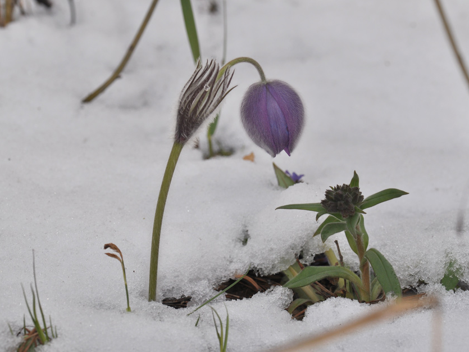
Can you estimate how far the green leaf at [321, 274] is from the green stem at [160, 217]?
95 millimeters
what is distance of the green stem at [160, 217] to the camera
368 millimeters
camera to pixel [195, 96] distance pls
355 millimeters
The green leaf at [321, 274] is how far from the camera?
372 millimeters
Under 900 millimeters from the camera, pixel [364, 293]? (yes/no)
yes
